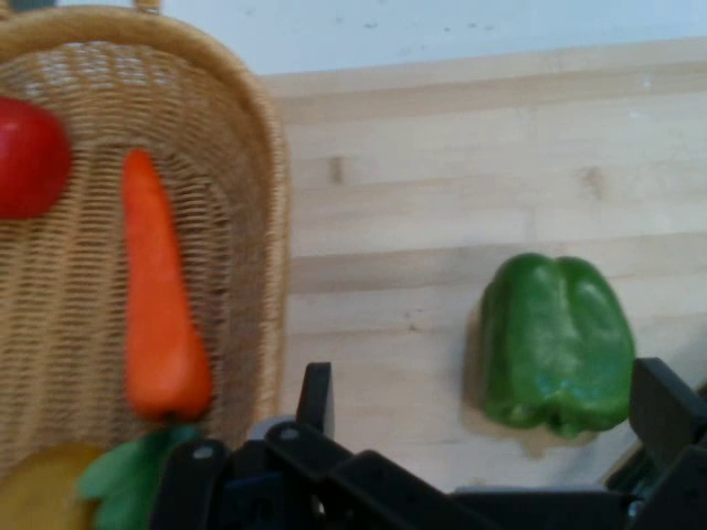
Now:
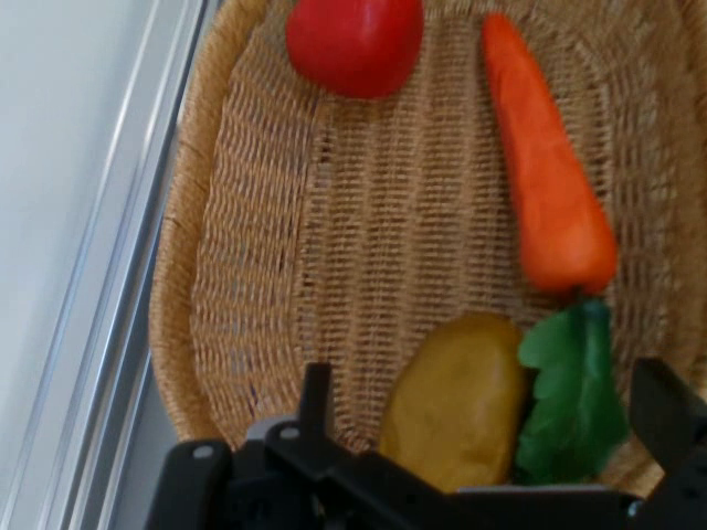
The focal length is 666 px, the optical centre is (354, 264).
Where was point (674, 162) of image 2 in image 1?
[260, 300]
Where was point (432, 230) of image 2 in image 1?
[63, 353]
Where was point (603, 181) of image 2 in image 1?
[221, 311]
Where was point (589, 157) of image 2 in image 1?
[212, 288]
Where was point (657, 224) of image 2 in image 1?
[250, 353]
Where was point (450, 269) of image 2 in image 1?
[74, 393]
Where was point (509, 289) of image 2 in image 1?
[128, 413]
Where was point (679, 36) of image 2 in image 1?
[268, 193]
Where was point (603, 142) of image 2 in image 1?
[224, 276]
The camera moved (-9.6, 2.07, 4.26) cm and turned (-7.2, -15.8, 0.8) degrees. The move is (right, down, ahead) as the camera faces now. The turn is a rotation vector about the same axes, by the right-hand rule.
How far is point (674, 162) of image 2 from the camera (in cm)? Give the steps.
Match in image 1: (260, 300)
Lens distortion: small
Corrected for the turn = (260, 300) rotated by (7.2, 15.8, -0.8) degrees = (445, 216)
Parallax in x = 445 − 674 = -229 px
Pixels from centre = 445 − 354 = 91 px
Depth = (focal length × move right − pixels from centre × move ahead) ÷ parallax = (666 × (-9.6) − 91 × 4.26) ÷ (-229) = (-6393.6 − 387.66) ÷ (-229) = -6781.26 ÷ (-229) = 29.6 cm
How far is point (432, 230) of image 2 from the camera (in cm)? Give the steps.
Match in image 1: (63, 353)
Lens distortion: small
Corrected for the turn = (63, 353) rotated by (7.2, 15.8, -0.8) degrees = (265, 267)
Parallax in x = 265 − 432 = -167 px
Pixels from centre = 265 − 354 = -89 px
Depth = (focal length × move right − pixels from centre × move ahead) ÷ parallax = (666 × (-9.6) − (-89) × 4.26) ÷ (-167) = (-6393.6 − (-379.14)) ÷ (-167) = -6014.46 ÷ (-167) = 36.0 cm
